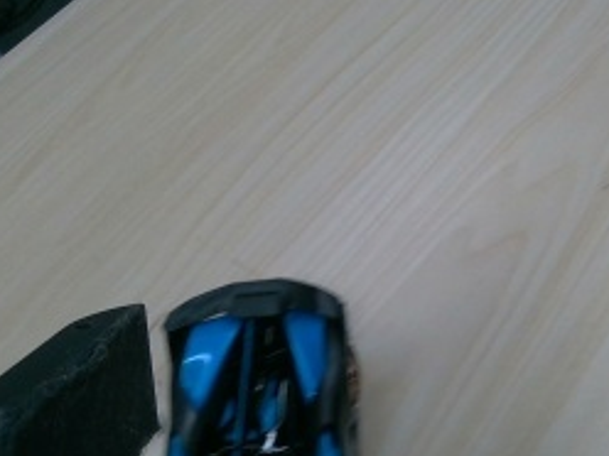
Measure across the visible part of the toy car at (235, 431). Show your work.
True size ~ 5.8 cm
Opposite edges: (170, 431), (354, 431)
Apparent size = 354 - 170 = 184 px
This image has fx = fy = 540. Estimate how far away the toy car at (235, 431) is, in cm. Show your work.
Distance = focal length * true size / apparent size = 540 * 5.8 / 184 = 17.0 cm
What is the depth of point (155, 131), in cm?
29.6
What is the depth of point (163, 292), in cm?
24.3
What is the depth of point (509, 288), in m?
0.210
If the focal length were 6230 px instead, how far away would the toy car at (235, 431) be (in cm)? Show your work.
Distance = focal length * true size / apparent size = 6230 * 5.8 / 184 = 196.4 cm
